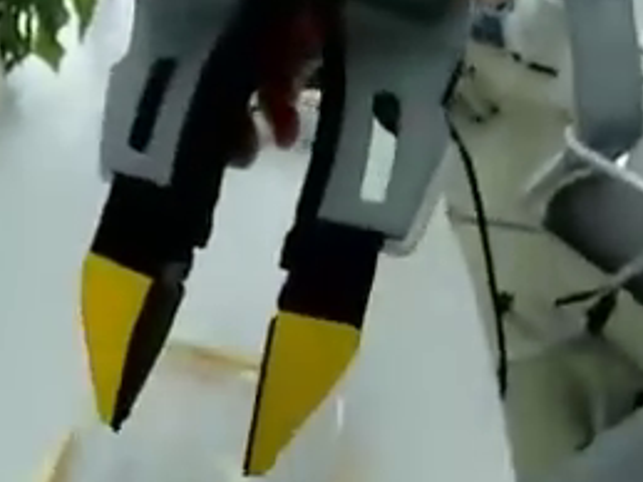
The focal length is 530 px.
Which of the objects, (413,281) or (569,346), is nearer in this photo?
(413,281)

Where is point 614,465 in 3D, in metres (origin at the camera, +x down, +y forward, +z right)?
(0.104, 0.220, 0.155)

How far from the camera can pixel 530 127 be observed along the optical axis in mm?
2970

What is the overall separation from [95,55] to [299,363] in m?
0.804

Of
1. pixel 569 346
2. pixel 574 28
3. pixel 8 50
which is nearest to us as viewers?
pixel 8 50

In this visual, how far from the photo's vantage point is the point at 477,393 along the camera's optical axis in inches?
12.19

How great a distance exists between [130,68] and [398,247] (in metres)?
0.084

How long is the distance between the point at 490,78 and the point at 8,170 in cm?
374.7

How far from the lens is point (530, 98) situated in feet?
11.421

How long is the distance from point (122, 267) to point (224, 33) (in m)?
0.066

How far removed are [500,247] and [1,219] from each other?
1718 mm

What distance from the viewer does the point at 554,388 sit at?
130.6 centimetres

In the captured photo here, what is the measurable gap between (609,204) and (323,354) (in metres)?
1.226

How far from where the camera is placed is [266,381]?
0.124 m

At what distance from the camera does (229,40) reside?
13.1 cm

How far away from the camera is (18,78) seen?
673 mm

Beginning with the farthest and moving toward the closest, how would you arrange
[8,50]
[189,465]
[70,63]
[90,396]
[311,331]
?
[70,63], [8,50], [90,396], [189,465], [311,331]

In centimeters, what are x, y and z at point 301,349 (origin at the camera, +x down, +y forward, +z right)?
(2.5, 12.2, -0.4)

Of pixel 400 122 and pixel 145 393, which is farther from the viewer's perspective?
pixel 145 393

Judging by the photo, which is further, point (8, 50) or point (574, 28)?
point (574, 28)

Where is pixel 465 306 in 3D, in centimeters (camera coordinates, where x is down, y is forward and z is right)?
(4.5, 37.5, 10.6)

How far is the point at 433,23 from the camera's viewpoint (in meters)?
0.122

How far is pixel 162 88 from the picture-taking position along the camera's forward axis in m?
0.129
